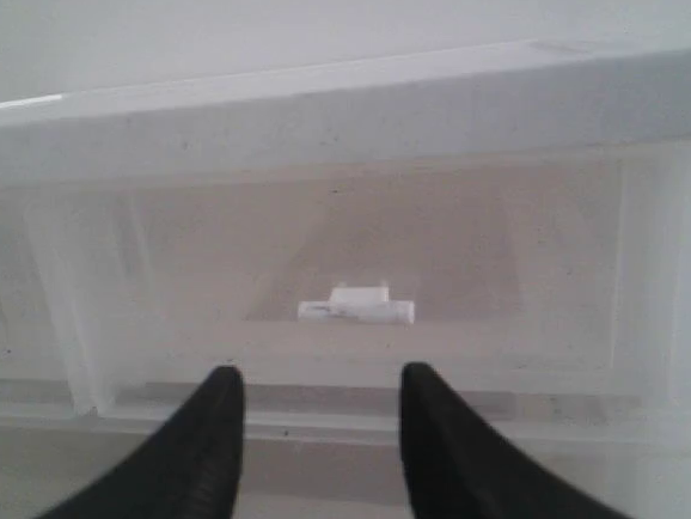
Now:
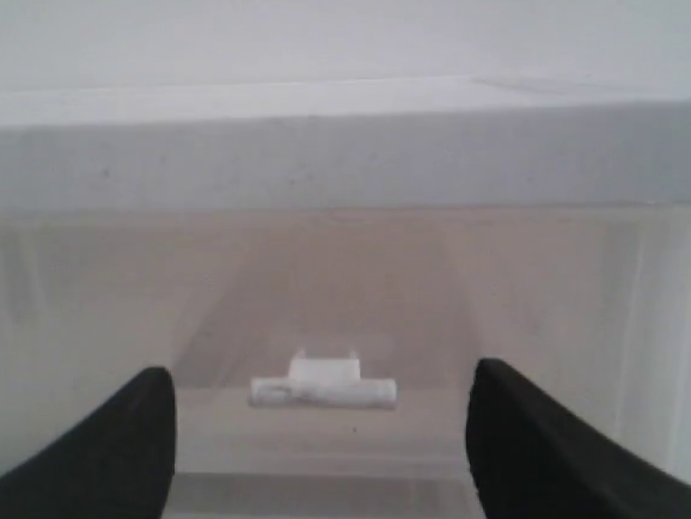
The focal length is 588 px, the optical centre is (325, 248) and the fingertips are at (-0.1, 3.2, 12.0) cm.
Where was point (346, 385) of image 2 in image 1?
[375, 306]
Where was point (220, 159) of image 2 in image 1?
[267, 128]
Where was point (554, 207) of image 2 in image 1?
[539, 150]
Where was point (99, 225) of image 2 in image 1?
[182, 186]
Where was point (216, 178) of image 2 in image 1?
[265, 143]
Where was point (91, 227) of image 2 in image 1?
[176, 188]
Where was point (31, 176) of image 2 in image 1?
[131, 149]
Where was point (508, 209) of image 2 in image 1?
[501, 154]
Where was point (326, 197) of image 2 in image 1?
[350, 153]
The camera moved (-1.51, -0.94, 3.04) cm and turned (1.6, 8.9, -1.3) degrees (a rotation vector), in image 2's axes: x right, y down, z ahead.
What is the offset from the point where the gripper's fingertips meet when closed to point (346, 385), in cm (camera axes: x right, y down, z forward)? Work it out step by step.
Match in image 1: (375, 306)
Lens distortion: small
Corrected for the turn = (375, 306) rotated by (-1.6, -8.9, 1.3) degrees = (282, 323)
Disparity in x = 282 − 346 = -64 px
Pixels from centre = 282 − 325 = -43 px
Depth = (focal length × move right − pixels from centre × move ahead) ÷ disparity = (588 × (-1.51) − (-43) × 3.04) ÷ (-64) = (-887.88 − (-130.72)) ÷ (-64) = -757.16 ÷ (-64) = 11.8 cm
Right of the camera = (x − centre x) × depth ÷ focal length = (346 − 325) × 11.8 ÷ 588 = 0.4 cm
Down from the camera = (y − centre y) × depth ÷ focal length = (385 − 248) × 11.8 ÷ 588 = 2.7 cm
Offset = (right, down, depth) − fingertips = (0.4, 2.7, 11.8) − (-0.1, 3.2, 12.0) = (0.5, -0.5, -0.2) cm
Is that point where the fingertips would close? yes
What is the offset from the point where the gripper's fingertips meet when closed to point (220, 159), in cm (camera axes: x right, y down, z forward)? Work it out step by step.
Match in image 1: (267, 128)
Lens distortion: small
Corrected for the turn = (267, 128) rotated by (-1.6, -8.9, 1.3) degrees = (176, 140)
Disparity in x = 176 − 220 = -44 px
Pixels from centre = 176 − 325 = -149 px
Depth = (focal length × move right − pixels from centre × move ahead) ÷ disparity = (588 × (-1.51) − (-149) × 3.04) ÷ (-44) = (-887.88 − (-452.96)) ÷ (-44) = -434.92 ÷ (-44) = 9.9 cm
Right of the camera = (x − centre x) × depth ÷ focal length = (220 − 325) × 9.9 ÷ 588 = -1.8 cm
Down from the camera = (y − centre y) × depth ÷ focal length = (159 − 248) × 9.9 ÷ 588 = -1.5 cm
Offset = (right, down, depth) − fingertips = (-1.8, -1.5, 9.9) − (-0.1, 3.2, 12.0) = (-1.7, -4.7, -2.1) cm
Is that point where the fingertips would close? no
